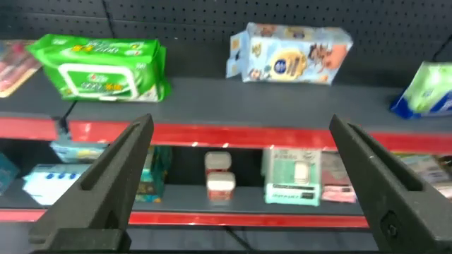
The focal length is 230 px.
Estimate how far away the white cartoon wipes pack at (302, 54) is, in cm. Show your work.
Real size ≈ 23.3 cm
Edges: (230, 51), (344, 57)
Size in pixels = √((344 − 230)² + (57 − 51)²) = 114 px
Distance from the camera = focal length × real size / size in pixels = 230 × 23.3 / 114 = 47.0 cm
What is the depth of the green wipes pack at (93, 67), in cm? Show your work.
Real size ≈ 19.8 cm
Edges: (43, 65), (163, 72)
Size in pixels = √((163 − 43)² + (72 − 65)²) = 120 px
Distance from the camera = focal length × real size / size in pixels = 230 × 19.8 / 120 = 38.0 cm
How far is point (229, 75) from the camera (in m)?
0.523
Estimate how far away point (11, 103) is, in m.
0.436
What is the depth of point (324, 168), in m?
0.835
